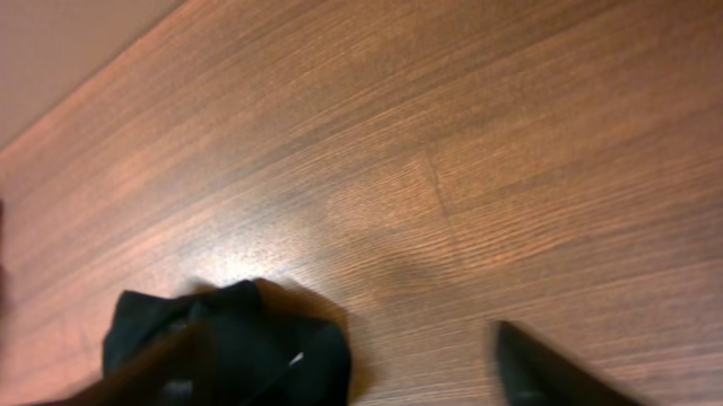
Query: left/right distance from the fingertips to the black garment at <282, 364>
A rough figure will do.
Result: Roughly 6 centimeters left for the black garment at <282, 364>.
Query: what's the forward distance to the black garment at <282, 364> from the fingertips along the gripper's pointing direction
A rough figure will do.
Result: The black garment at <282, 364>: 14 centimeters.
Query: Quick one: in the hand's frame, is the black garment at <282, 364> up or down from the tool line, and how far? A rough figure will do.
Result: That's 17 centimeters down, gripper frame.
